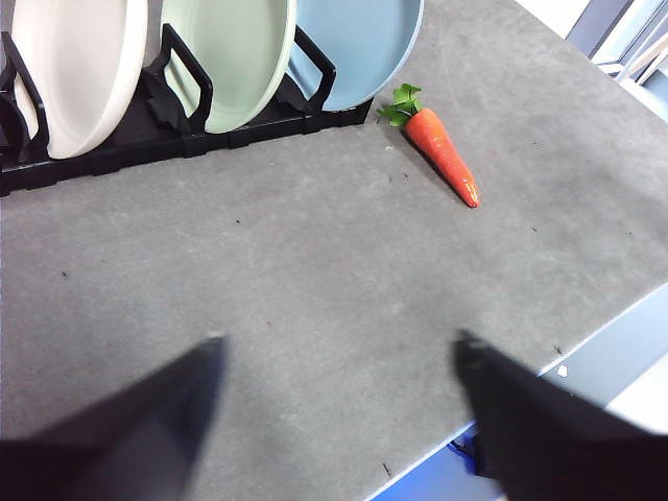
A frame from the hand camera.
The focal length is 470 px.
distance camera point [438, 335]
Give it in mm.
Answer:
About 426 mm.
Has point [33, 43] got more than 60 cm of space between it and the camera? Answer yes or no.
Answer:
No.
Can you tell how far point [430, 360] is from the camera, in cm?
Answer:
About 40.8 cm.
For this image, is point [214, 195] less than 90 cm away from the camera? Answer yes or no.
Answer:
Yes.
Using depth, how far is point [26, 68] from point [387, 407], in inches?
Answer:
About 15.3 in.
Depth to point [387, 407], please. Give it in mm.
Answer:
About 371 mm.
